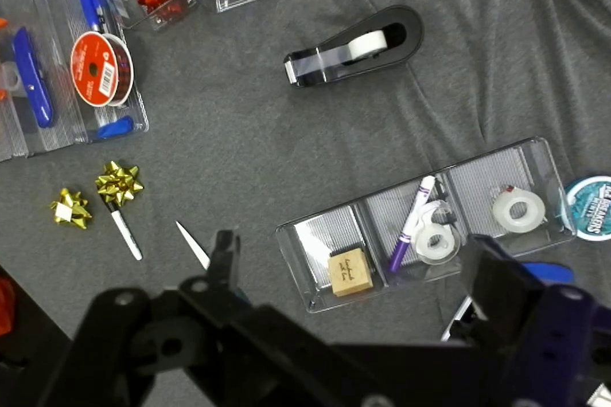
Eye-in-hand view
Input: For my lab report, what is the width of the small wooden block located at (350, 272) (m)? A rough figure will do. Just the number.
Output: 0.06
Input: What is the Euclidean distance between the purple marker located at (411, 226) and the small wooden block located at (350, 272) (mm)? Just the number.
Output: 104
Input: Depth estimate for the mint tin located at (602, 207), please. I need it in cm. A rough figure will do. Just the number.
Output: 51
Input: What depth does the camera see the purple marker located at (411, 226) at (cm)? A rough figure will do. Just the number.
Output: 57
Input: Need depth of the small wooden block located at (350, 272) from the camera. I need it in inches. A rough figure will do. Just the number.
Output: 22
